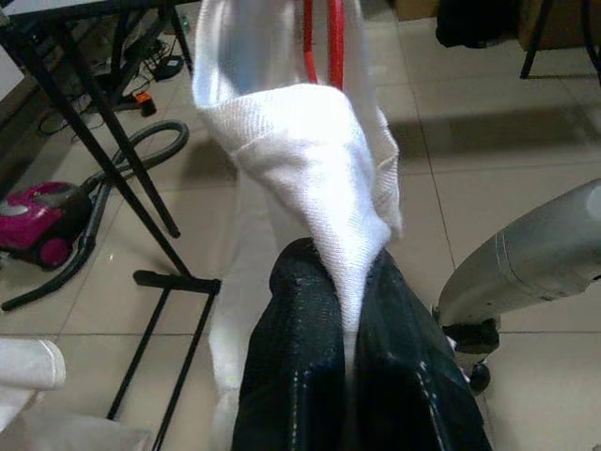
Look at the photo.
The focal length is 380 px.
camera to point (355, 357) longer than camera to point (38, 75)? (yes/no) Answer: no
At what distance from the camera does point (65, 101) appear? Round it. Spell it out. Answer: twenty-six inches
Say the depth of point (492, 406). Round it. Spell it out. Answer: thirty-three inches
